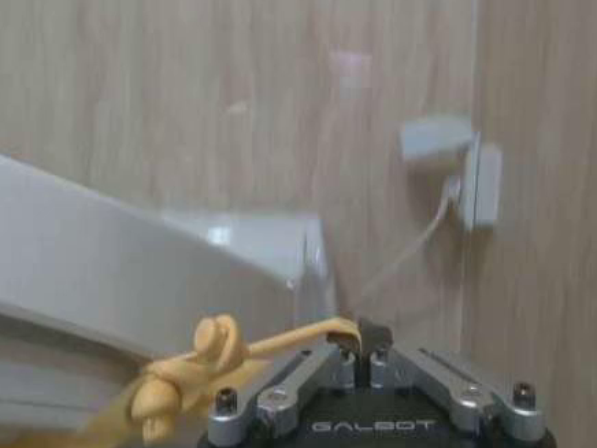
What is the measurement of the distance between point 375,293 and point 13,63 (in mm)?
684

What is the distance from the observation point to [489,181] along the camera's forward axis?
621 mm

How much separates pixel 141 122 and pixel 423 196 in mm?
497

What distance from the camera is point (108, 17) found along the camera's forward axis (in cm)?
76.7

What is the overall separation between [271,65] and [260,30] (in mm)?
47

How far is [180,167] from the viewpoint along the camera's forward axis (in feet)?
2.583

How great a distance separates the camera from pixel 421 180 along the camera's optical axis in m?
0.749

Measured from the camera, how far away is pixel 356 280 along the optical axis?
787 mm

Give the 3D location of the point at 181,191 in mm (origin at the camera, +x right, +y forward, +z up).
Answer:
(-202, 791, 44)

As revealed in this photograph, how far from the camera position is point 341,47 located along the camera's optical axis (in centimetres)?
74.7

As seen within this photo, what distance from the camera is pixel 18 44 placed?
777 mm

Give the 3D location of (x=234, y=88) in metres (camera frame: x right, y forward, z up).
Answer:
(-0.108, 0.768, 0.176)

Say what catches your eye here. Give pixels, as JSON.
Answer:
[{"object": "yellow knotted cord", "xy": [182, 381]}]

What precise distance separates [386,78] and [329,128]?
118 millimetres

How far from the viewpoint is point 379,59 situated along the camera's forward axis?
74.2cm
